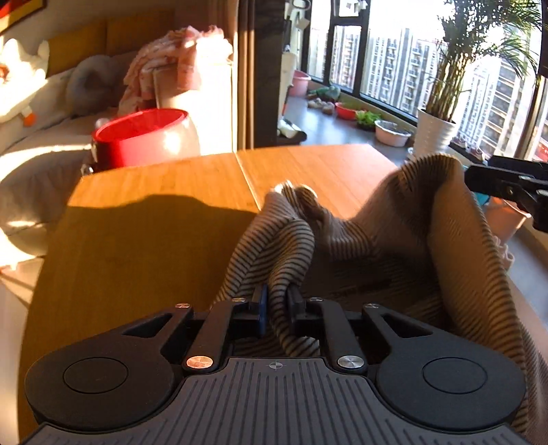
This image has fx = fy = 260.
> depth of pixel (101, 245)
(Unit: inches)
roughly 8.9 in
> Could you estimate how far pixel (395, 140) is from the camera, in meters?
roughly 1.873 m
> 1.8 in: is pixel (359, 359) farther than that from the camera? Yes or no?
yes
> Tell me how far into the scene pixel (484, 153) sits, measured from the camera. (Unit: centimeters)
roughly 140.4 cm
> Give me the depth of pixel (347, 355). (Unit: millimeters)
roughly 62 mm
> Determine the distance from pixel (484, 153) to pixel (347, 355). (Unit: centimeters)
roughly 215.8 cm
